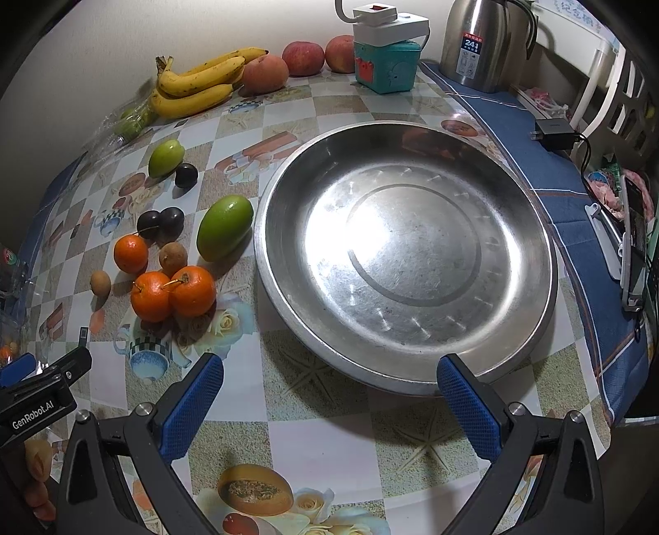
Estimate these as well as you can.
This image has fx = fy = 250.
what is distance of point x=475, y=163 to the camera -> About 8 in
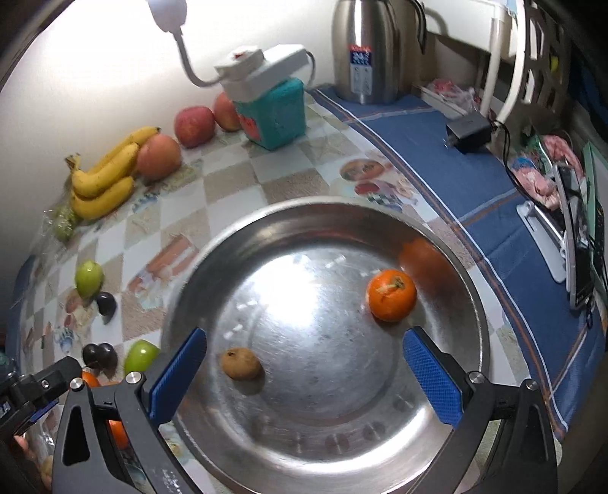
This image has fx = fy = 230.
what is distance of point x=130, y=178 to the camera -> About 11 in
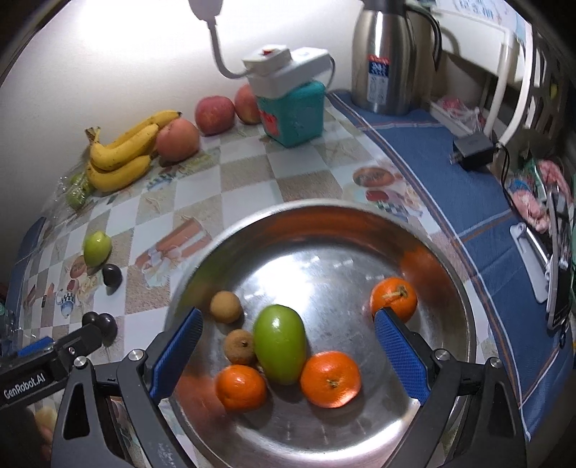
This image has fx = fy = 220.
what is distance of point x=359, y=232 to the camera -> About 7 in
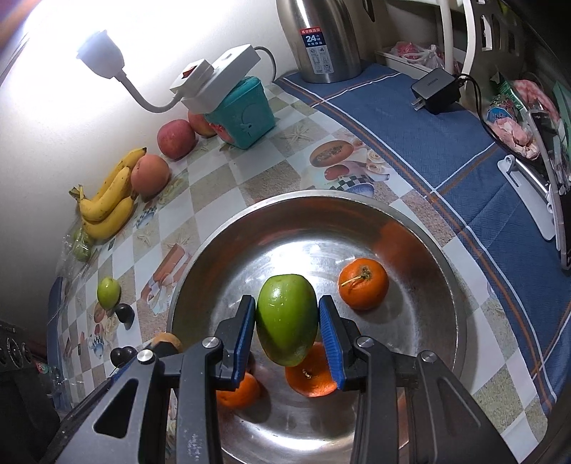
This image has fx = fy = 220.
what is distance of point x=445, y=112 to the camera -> About 8 in
